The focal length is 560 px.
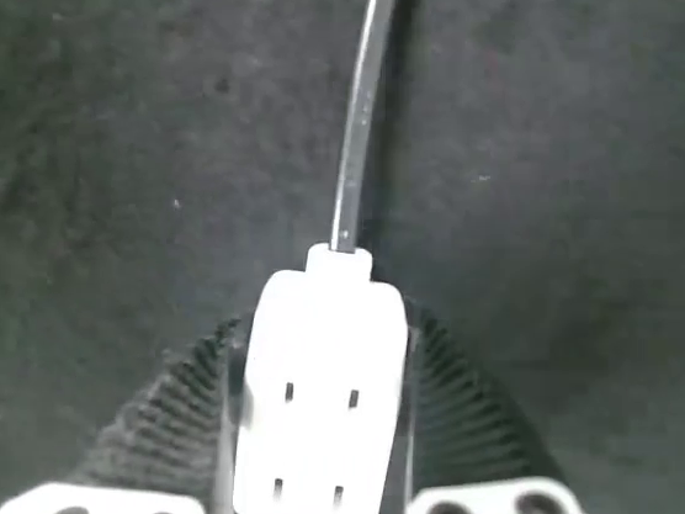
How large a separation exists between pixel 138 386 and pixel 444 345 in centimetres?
8.0

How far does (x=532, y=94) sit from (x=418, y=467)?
0.245ft

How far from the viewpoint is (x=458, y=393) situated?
0.100m

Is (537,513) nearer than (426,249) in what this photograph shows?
Yes

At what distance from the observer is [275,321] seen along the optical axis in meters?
0.107

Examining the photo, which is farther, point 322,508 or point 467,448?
point 322,508

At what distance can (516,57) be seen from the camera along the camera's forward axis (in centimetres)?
11.0

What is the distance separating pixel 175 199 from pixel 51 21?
4.2 centimetres

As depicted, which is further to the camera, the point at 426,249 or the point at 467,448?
the point at 426,249

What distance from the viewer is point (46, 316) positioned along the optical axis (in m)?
0.137

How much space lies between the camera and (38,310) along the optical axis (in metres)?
0.137

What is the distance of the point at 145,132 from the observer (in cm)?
11.9

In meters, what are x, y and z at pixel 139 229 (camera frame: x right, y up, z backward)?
(-0.046, 0.006, -0.128)

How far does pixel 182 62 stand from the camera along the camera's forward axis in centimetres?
11.3

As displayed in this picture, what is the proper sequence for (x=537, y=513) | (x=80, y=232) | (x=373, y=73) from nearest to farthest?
(x=537, y=513), (x=373, y=73), (x=80, y=232)

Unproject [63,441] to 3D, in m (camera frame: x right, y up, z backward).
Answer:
(-0.074, -0.049, -0.151)

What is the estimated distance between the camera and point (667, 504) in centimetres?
14.7

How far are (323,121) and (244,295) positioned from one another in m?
0.045

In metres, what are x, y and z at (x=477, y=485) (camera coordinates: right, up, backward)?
(0.019, -0.033, -0.081)

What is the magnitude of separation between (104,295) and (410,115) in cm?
8.3

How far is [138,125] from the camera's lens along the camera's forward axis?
11.9 centimetres

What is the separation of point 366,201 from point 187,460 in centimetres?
6.3

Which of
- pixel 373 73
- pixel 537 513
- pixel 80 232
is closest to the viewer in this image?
pixel 537 513
